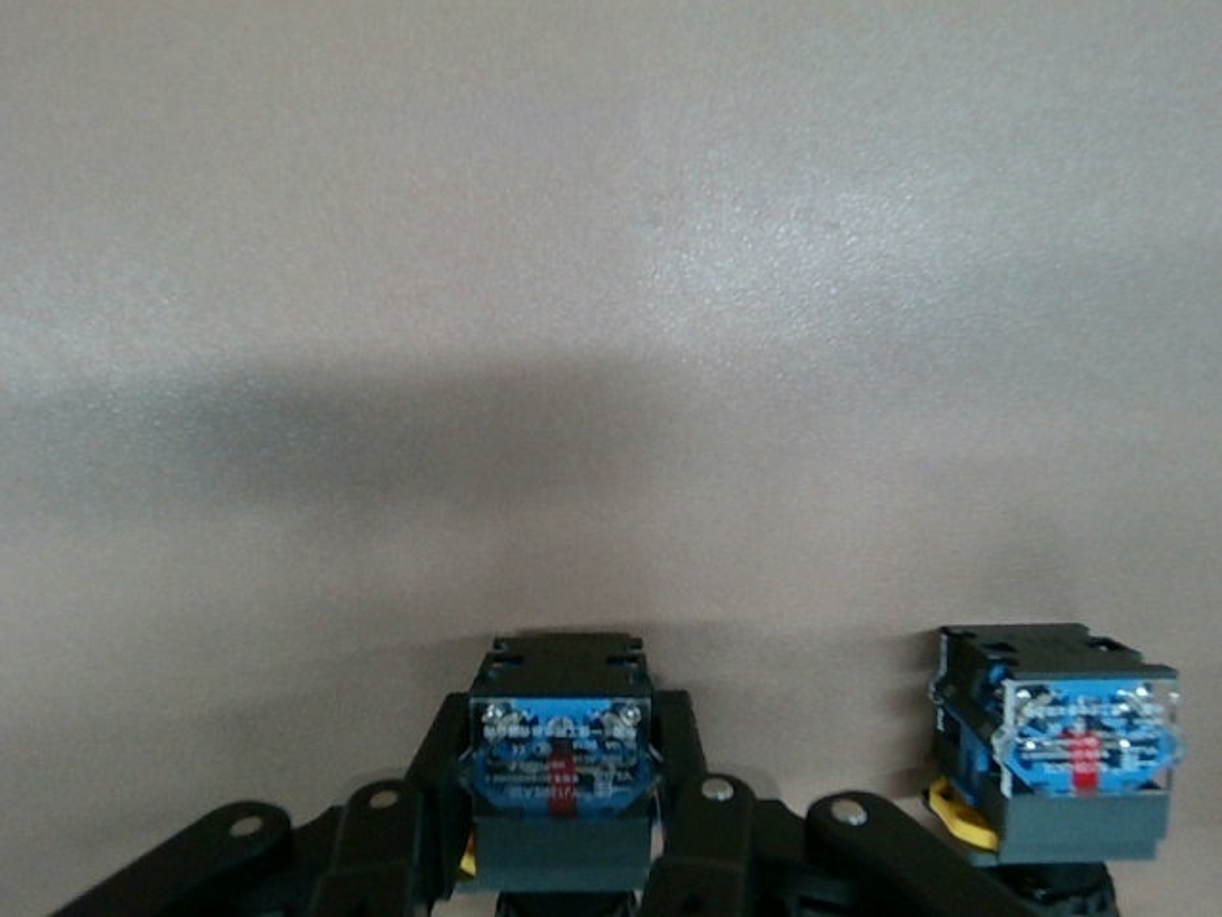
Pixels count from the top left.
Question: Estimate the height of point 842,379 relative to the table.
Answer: About 0.0 cm

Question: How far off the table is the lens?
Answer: About 15.4 cm

